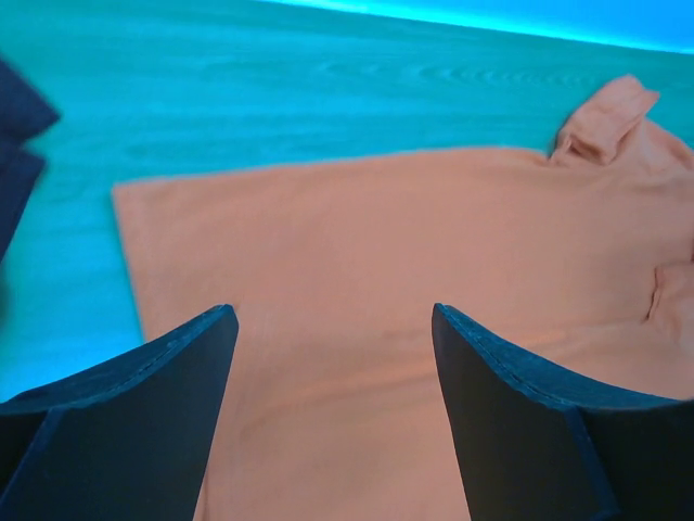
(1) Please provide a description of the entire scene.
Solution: A salmon-orange piece of fabric is spread mostly flat over a bright teal surface, with some folds and bunching toward the right side. Two dark gripper fingers extend into view from the lower left and lower right. A dark blue object is partly visible at the left edge, and a bright blue area lies along the top.
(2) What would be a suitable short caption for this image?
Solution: Gripper above orange fabric on teal surface
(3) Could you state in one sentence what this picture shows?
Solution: The picture shows a robot gripper's two dark fingers positioned above an orange-pink cloth laid out on a teal surface.
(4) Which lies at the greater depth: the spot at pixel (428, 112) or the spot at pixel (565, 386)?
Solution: spot at pixel (428, 112)
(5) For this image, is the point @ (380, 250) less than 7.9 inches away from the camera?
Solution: No.
